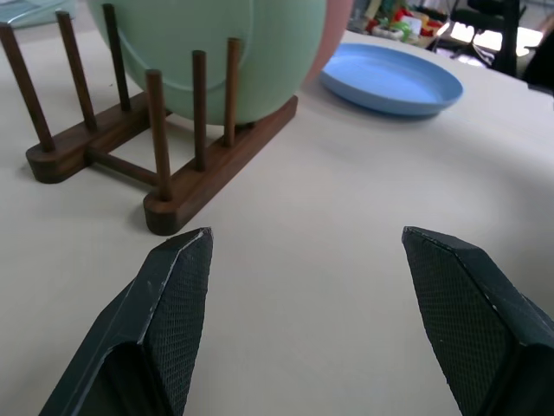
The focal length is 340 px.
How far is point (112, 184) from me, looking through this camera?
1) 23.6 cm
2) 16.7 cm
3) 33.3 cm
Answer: 1
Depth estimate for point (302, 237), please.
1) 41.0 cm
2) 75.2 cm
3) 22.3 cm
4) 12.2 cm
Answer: 3
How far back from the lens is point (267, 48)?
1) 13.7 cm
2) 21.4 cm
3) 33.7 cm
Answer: 2
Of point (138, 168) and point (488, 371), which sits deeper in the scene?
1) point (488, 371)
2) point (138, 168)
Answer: 2
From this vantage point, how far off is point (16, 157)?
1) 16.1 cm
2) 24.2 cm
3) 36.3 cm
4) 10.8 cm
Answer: 2
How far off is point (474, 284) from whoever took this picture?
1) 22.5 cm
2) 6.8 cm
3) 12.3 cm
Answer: 2
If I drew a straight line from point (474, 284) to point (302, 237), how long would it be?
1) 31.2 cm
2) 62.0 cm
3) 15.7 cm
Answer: 3
